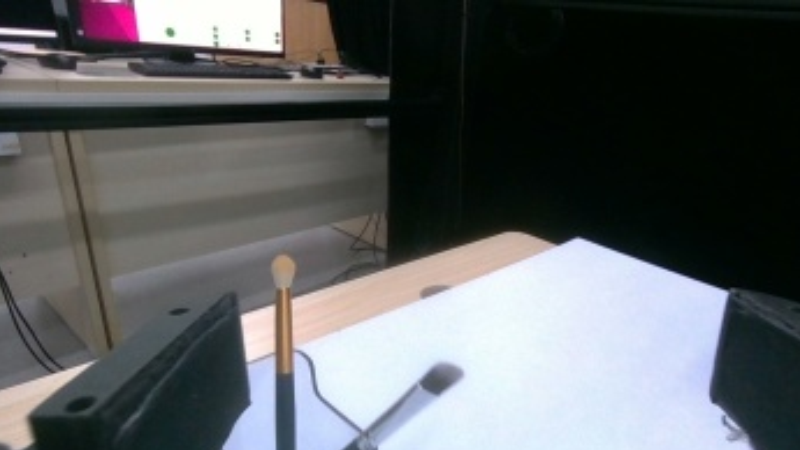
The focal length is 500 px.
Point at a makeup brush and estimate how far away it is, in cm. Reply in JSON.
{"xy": [284, 265], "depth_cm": 21.0}
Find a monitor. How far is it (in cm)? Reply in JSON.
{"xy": [177, 28], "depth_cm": 148.3}
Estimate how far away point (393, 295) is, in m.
0.53
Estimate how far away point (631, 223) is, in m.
1.37
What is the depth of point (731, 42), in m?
1.09
